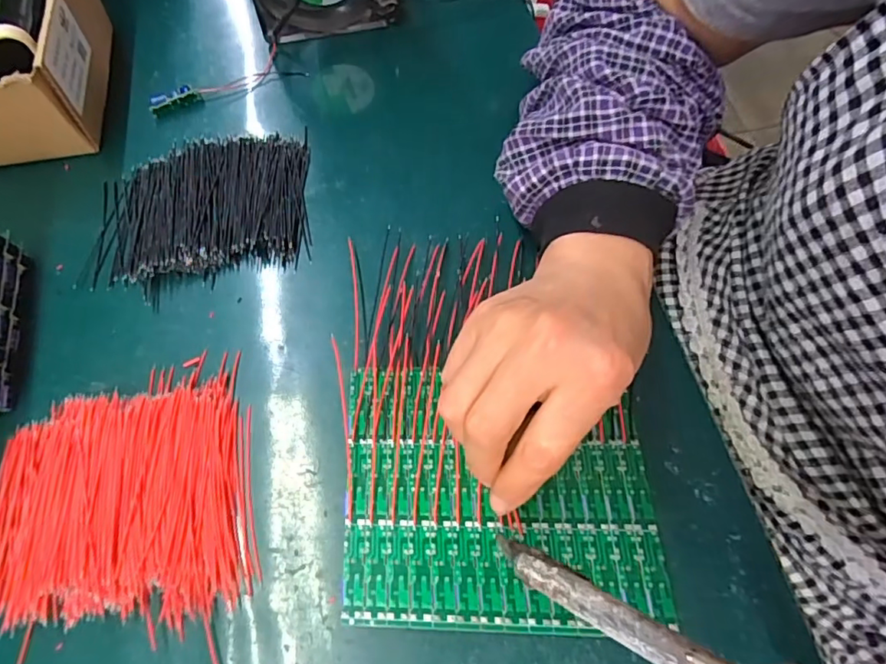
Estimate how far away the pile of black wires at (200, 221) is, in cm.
37.0
